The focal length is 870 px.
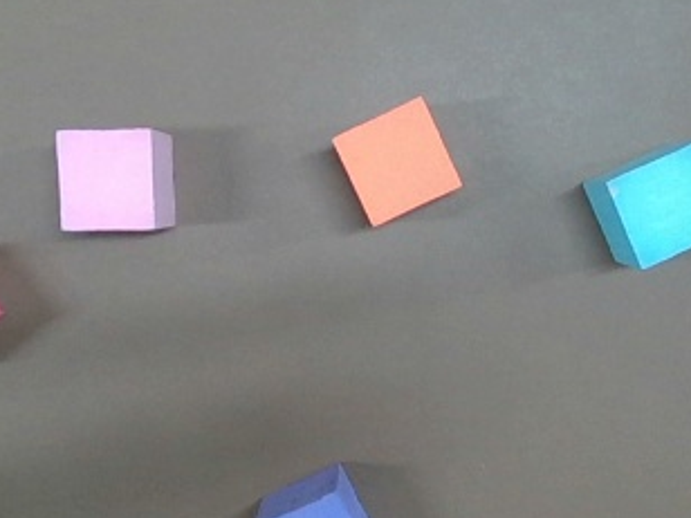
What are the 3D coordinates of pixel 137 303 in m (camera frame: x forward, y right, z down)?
(0.596, -0.142, 0.031)

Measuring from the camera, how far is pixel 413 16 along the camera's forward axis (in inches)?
22.58

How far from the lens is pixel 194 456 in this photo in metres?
0.603

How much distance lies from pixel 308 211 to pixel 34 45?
0.708ft

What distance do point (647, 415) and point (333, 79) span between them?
311mm

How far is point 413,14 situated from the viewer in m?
0.573

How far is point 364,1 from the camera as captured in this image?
57.4 cm

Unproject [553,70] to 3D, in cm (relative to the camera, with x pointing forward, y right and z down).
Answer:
(57.3, 13.7, -12.4)

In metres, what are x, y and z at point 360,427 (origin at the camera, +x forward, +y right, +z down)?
(0.597, 0.010, 0.116)

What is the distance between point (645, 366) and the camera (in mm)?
586

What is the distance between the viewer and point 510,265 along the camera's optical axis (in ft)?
1.916

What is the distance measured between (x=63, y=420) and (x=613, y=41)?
0.453 m

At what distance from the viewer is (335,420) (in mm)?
597

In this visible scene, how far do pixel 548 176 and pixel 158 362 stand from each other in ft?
0.963

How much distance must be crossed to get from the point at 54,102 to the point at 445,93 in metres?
0.263

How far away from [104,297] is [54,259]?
0.043m

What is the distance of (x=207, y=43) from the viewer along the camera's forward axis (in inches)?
22.83

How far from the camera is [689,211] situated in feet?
1.699
